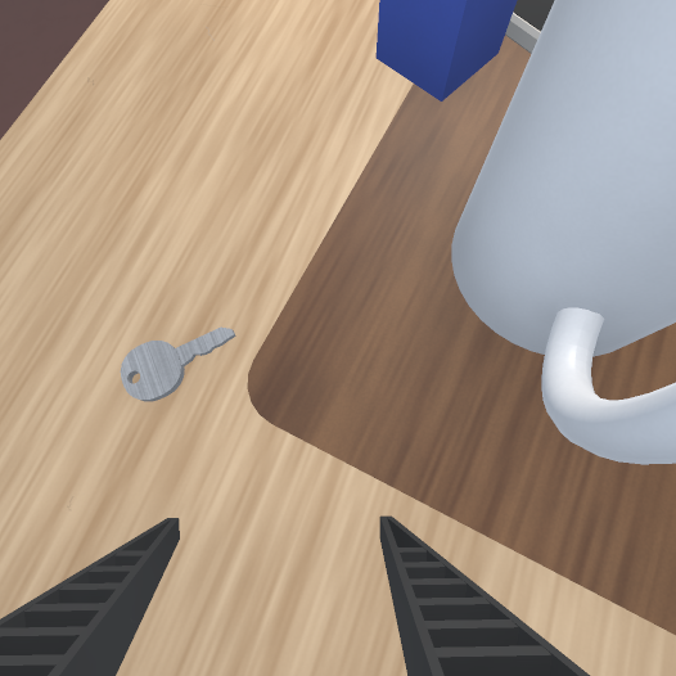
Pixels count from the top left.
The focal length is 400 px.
**The mug at column 591, row 211 or the key at column 166, row 364, which one's closer?**
The mug

**What's the camera's distance to the cube at column 442, row 31? Use centimeters. No need to be exact.**
14 centimetres

**Do you think the point at column 165, row 8 or the point at column 388, row 477 is closer to the camera?**
The point at column 388, row 477

**How far away does the point at column 243, row 644 sit from the point where this was shot? Use centimeters. No need to be exact.**
10 centimetres

